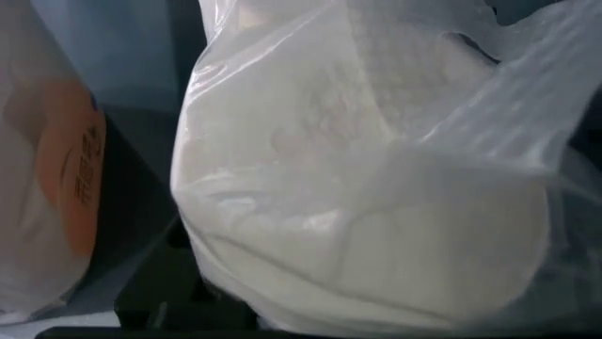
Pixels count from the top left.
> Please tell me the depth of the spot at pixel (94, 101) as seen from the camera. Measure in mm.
roughly 236 mm
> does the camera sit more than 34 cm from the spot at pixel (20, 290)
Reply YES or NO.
NO
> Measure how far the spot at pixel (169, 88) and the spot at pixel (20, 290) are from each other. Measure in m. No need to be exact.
roughly 0.17 m
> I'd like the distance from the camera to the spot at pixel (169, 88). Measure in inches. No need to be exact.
roughly 10 in
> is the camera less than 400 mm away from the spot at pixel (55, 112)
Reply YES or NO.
YES
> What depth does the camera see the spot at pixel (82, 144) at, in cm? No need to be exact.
roughly 21 cm
